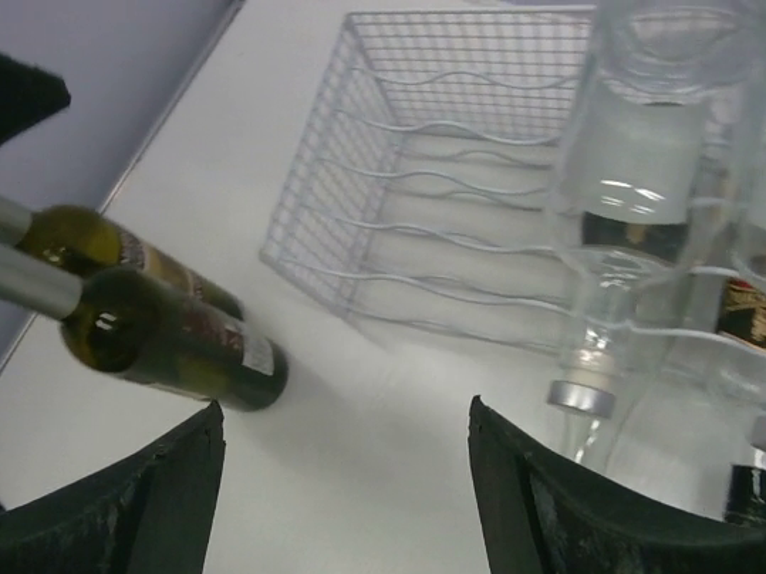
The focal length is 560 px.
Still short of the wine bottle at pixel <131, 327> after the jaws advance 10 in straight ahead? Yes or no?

no

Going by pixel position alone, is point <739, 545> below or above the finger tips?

In the frame, point <739, 545> is below the finger tips.

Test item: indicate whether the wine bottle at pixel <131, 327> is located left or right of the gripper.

Easy: left.

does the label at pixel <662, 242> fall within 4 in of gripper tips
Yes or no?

no

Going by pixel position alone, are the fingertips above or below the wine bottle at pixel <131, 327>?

The fingertips appear below the wine bottle at pixel <131, 327> in the image.

